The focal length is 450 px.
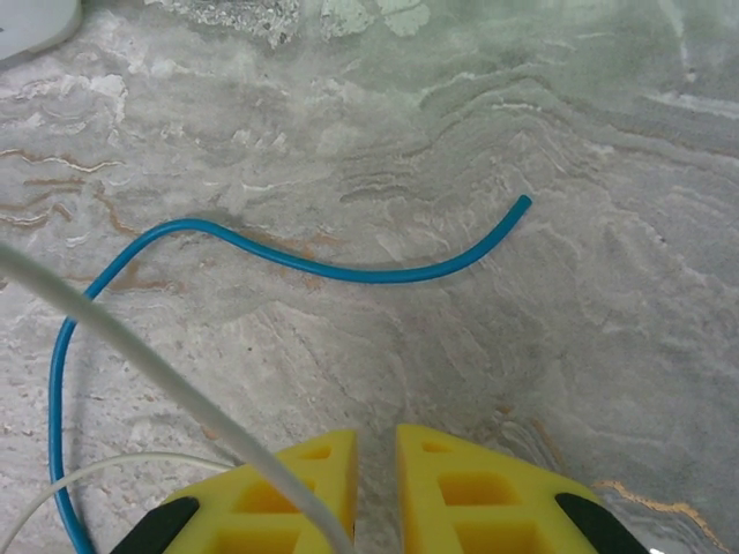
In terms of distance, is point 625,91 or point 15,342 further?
point 15,342

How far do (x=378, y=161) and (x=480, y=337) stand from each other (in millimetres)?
51

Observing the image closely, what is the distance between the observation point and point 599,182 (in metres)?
0.102

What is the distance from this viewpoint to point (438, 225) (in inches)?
4.29

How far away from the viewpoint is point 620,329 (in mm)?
97

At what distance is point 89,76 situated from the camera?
139mm

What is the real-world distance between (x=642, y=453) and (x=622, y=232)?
47 mm

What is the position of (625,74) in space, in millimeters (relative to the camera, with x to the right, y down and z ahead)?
(60, -48, 105)

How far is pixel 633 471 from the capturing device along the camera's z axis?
0.305 feet

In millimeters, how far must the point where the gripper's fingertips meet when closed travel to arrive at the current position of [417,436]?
13

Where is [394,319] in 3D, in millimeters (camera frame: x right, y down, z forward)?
(6, 10, 108)

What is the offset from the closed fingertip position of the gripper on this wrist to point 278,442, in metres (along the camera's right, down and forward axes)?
(-0.024, 0.005, 0.016)

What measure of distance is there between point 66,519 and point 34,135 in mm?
114

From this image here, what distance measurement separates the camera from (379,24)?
120 mm

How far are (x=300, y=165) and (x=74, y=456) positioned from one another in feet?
0.327

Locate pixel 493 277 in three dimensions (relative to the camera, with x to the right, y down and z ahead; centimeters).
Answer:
(2.8, 0.0, 10.5)

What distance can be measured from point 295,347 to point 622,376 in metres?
0.075

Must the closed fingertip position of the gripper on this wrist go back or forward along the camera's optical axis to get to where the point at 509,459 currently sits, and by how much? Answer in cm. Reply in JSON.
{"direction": "back", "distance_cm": 1.9}

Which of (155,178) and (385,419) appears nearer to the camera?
(385,419)

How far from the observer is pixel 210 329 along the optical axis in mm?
118

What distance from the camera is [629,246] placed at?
99 millimetres

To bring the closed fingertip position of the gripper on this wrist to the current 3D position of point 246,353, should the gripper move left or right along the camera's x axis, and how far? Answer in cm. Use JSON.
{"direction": "left", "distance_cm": 3.3}

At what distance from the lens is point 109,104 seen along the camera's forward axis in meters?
0.136

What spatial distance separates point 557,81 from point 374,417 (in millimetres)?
91
